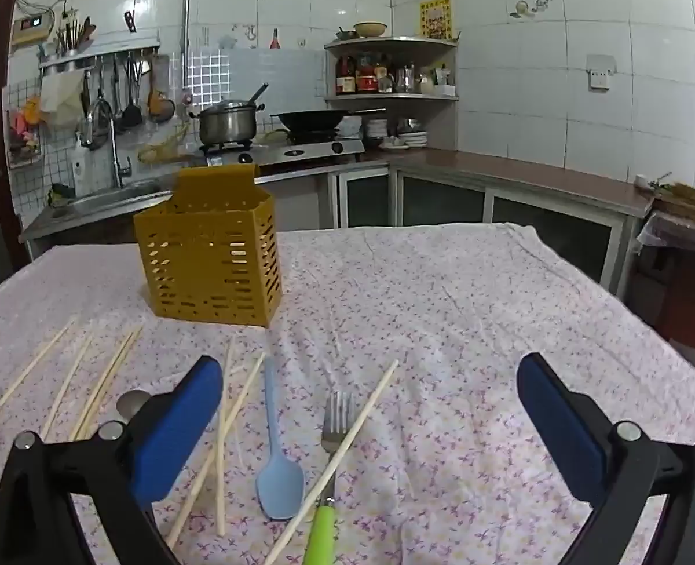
How much further from the lens than pixel (110, 98) is pixel (290, 19) (metres)? Use a full sentence.
Compared with pixel (110, 98), pixel (290, 19) is farther from the lens by 0.40 metres.
How long would a straight line from pixel (202, 215) to pixel (233, 120) be (metres)? Use a full sentence.
The vector from pixel (202, 215) to pixel (233, 120) has a length of 1.12 metres.
Which is farther away in this picture, pixel (413, 103) or pixel (438, 208)? Use a full sentence.
Comparing how far pixel (413, 103) and pixel (438, 208) are from the camera, the farther is pixel (413, 103).
Find the depth of pixel (202, 215). Measure in metres. Use a full sentence.
From the viewpoint of this photo, pixel (202, 215) is 0.34 metres away.
Of pixel (324, 8) and pixel (233, 120), which one is farther from the camera? Use a full sentence.
Between pixel (233, 120) and pixel (324, 8), the object deeper in the scene is pixel (324, 8).
Compute the norm of the vector from pixel (290, 19) to pixel (324, 8). Measure in metres. Use a full sentence.
The segment joining pixel (290, 19) and pixel (324, 8) has a length of 0.24 metres.
